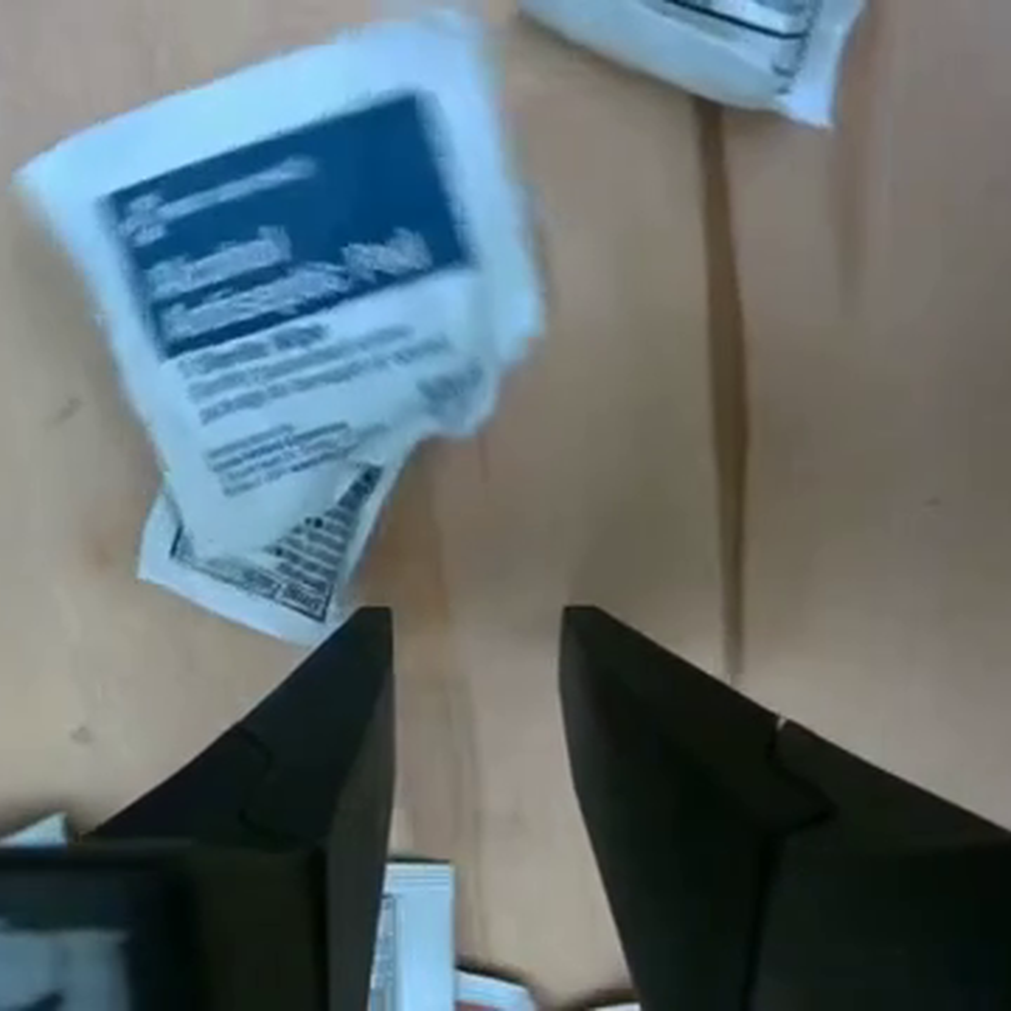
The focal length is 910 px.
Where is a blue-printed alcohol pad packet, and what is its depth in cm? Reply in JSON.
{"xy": [287, 212], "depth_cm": 10.3}
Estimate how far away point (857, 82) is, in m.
0.099
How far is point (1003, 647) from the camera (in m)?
0.115
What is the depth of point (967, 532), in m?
0.112
